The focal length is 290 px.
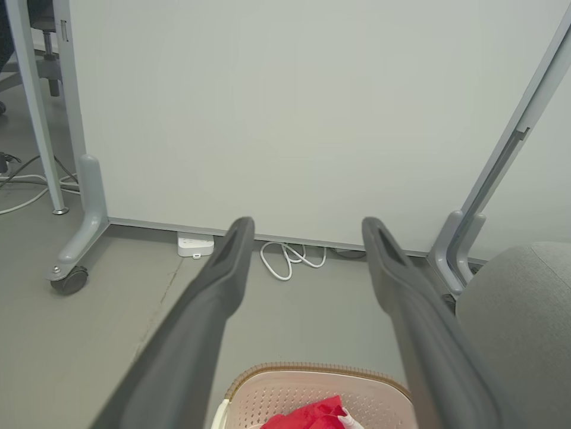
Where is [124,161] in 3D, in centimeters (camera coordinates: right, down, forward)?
(-36.5, -12.1, 69.6)

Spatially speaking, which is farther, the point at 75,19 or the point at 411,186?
the point at 411,186

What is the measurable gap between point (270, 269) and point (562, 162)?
860 millimetres

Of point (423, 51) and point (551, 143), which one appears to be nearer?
point (423, 51)

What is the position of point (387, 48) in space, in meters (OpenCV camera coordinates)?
(0.208, -0.339, 0.559)

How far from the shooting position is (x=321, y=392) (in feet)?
1.510

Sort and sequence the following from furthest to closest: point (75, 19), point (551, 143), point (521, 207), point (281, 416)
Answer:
point (521, 207), point (551, 143), point (75, 19), point (281, 416)

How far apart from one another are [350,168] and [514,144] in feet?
1.421

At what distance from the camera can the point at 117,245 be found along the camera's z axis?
806 mm

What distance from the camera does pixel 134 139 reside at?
0.667 metres

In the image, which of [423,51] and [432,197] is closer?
[423,51]

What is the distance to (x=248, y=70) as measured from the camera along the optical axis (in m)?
0.586

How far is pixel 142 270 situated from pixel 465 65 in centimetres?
88.6

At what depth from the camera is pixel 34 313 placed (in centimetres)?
61.6

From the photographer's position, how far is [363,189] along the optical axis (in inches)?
29.19

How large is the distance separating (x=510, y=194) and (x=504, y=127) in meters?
0.217

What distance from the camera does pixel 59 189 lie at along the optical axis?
0.860 meters

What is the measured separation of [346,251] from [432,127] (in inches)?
18.05

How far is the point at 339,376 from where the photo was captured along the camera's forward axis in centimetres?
44.5

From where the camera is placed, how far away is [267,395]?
45.5cm

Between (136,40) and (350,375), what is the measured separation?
2.294ft

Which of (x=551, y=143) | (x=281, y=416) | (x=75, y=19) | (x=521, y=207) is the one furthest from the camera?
(x=521, y=207)

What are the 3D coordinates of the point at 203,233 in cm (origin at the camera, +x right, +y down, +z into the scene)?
(-21.8, 5.2, 81.2)
